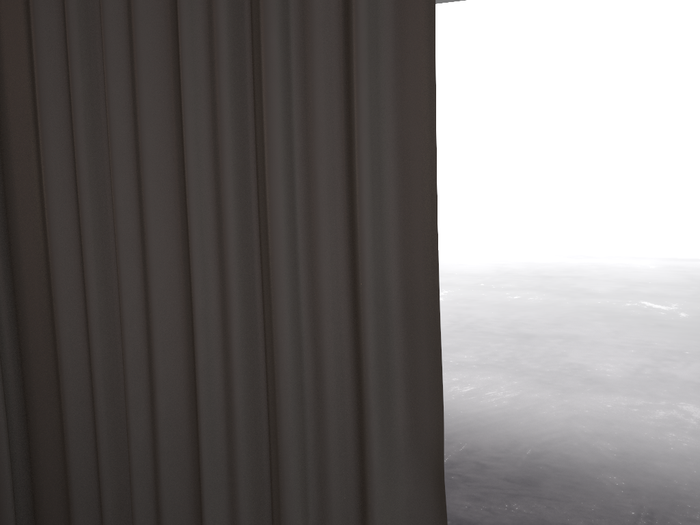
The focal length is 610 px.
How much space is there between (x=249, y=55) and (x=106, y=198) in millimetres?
283

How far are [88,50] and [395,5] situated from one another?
1.39 ft

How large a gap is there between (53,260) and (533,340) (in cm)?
320

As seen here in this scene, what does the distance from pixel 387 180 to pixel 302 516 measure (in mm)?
416

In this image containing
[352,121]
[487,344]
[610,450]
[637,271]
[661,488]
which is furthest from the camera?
[637,271]

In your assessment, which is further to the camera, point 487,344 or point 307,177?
point 487,344

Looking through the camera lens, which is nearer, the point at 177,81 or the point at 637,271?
the point at 177,81

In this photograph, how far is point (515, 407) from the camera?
260 cm

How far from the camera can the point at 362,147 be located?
0.63m

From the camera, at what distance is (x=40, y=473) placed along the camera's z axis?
90 centimetres

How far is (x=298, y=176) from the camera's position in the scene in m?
0.69

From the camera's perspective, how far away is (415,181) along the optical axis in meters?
0.63

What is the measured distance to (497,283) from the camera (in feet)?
17.6

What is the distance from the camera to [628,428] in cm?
237

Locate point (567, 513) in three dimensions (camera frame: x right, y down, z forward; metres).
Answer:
(0.65, 0.83, 1.80)

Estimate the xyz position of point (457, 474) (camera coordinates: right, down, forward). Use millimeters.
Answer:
(363, 815, 2043)

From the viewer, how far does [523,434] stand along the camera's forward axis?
92.0 inches

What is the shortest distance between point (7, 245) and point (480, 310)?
150 inches

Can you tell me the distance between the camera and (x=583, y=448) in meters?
2.21

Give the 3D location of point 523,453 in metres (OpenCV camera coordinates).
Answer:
(0.63, 0.80, 2.18)

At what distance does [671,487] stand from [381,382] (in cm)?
174

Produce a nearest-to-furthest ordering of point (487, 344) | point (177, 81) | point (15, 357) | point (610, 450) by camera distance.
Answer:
point (177, 81), point (15, 357), point (610, 450), point (487, 344)

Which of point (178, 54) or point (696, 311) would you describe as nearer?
point (178, 54)
